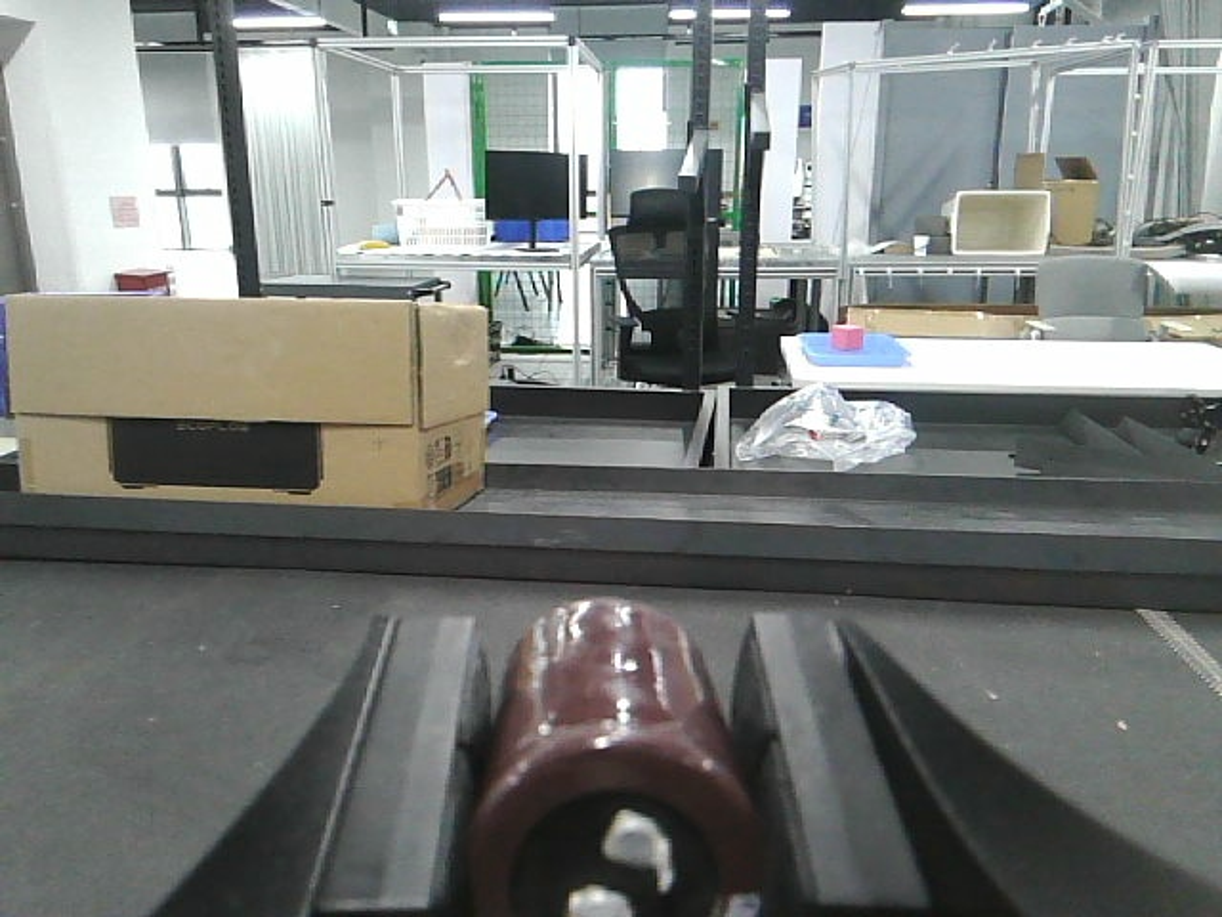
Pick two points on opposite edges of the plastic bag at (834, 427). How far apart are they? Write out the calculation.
Physical size ≈ 25.8 cm
Opposite edges: (758, 419), (913, 437)
Size in pixels = √((913 − 758)² + (437 − 419)²) = 156 px
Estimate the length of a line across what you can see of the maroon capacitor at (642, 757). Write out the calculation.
Physical size ≈ 2.2 cm
Opposite edges: (491, 757), (732, 757)
Size in pixels = 732 − 491 = 241 px
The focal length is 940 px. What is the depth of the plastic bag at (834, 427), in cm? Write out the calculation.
Depth = focal length × physical size ÷ size in pixels = 940 × 25.8 ÷ 156 = 155.5 cm
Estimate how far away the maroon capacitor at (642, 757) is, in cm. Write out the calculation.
Depth = focal length × physical size ÷ size in pixels = 940 × 2.2 ÷ 241 = 8.6 cm
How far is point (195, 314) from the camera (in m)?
0.98
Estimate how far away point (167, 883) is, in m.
0.57
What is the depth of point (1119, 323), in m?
2.92
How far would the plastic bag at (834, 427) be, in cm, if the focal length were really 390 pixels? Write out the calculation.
Depth = focal length × physical size ÷ size in pixels = 390 × 25.8 ÷ 156 = 64.5 cm
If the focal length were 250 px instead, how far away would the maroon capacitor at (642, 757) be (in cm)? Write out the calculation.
Depth = focal length × physical size ÷ size in pixels = 250 × 2.2 ÷ 241 = 2.3 cm
